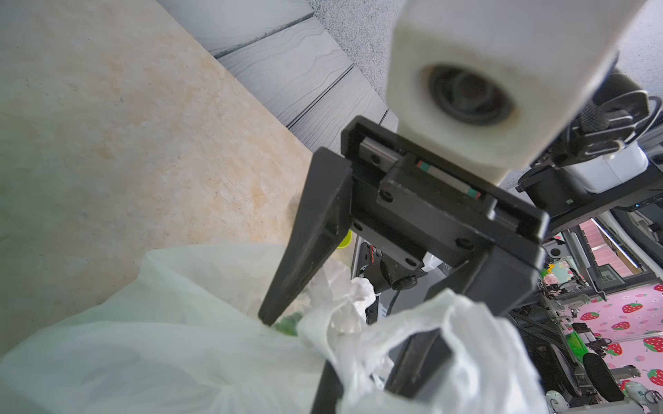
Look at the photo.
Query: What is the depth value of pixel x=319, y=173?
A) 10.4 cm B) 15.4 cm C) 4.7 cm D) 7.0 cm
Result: A
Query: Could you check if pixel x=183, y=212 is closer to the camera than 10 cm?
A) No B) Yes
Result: A
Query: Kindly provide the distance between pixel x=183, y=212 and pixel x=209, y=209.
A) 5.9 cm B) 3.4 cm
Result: B
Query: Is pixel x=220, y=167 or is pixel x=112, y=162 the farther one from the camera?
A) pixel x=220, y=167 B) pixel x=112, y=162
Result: A
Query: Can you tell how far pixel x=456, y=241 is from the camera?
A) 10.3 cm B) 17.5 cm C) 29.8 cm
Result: A
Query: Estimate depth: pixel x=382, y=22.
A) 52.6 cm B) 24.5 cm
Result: A
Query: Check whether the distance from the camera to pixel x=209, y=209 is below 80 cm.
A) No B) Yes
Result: B
